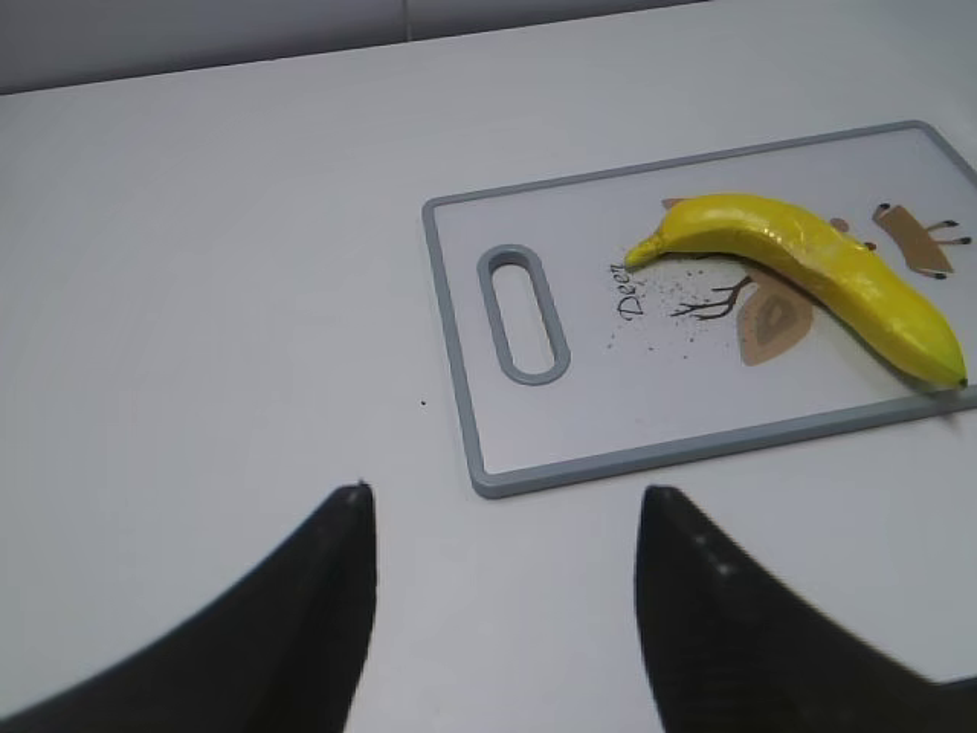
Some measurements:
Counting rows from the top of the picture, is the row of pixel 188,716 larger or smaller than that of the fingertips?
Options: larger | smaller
larger
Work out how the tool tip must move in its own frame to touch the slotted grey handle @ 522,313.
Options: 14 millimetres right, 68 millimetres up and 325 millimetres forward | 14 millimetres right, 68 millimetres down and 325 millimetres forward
14 millimetres right, 68 millimetres down and 325 millimetres forward
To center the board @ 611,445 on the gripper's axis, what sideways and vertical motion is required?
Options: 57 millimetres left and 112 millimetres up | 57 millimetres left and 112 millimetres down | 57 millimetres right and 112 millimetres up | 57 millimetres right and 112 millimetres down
57 millimetres right and 112 millimetres down
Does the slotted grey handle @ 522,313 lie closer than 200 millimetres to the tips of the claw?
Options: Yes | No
No
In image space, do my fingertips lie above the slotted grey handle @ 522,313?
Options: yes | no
no
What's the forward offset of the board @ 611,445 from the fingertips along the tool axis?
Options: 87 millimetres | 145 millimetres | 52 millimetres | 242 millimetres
242 millimetres
